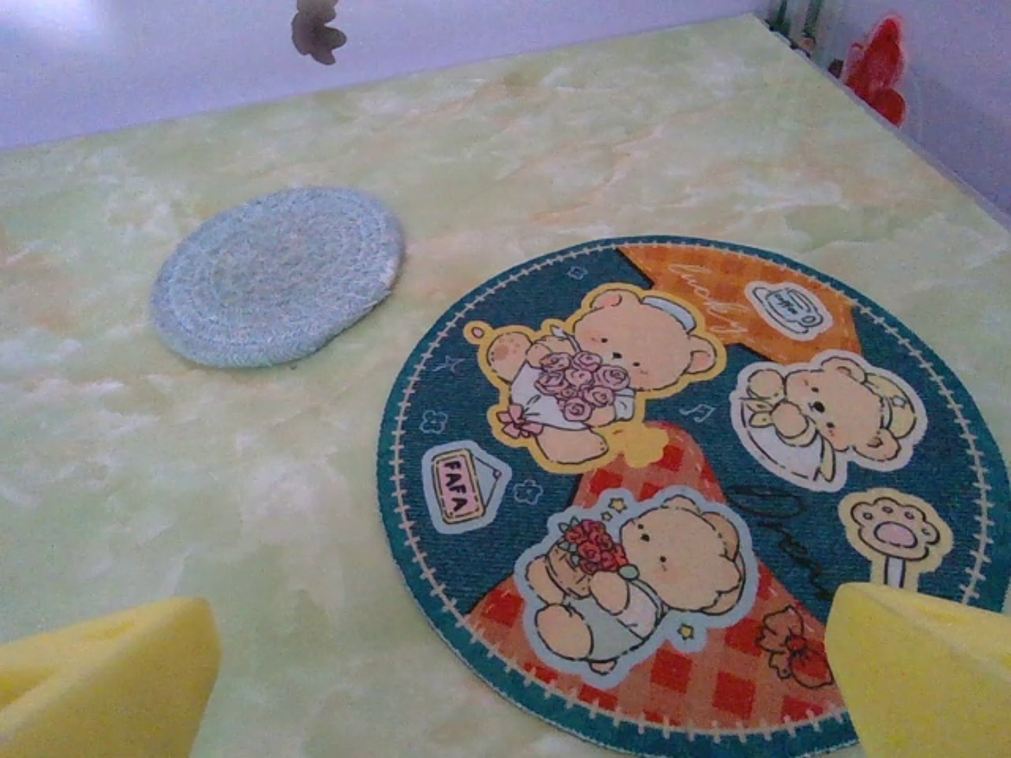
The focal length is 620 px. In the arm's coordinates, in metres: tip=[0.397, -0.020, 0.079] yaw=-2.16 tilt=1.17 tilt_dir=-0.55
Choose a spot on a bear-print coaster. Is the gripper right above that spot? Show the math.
Bear-print coaster: at (695, 506)
Where the gripper would land: (548, 726)
Offset right in the image ≈ 0.044 m
Offset up in the image ≈ 0.053 m
Image right, in the arm's axes = (cos(yaw), sin(yaw)) = (cos(-2.16), sin(-2.16)) = (-0.556, -0.831)
Image up, in the arm's axes = (-sin(yaw), cos(yaw)) = (0.831, -0.556)
Move = offset right × image right + offset up × image up = 0.044 × (-0.556, -0.831) + 0.053 × (0.831, -0.556) = (0.020, -0.066) m
Goal = tip + move = (0.397, -0.020) + (0.020, -0.066) = (0.417, -0.086) m
Distance to move = √(0.020² + (-0.066)²) = 0.069 m
Lined up (within 0.02 m)? 0.069 ≥ 0.02, so no
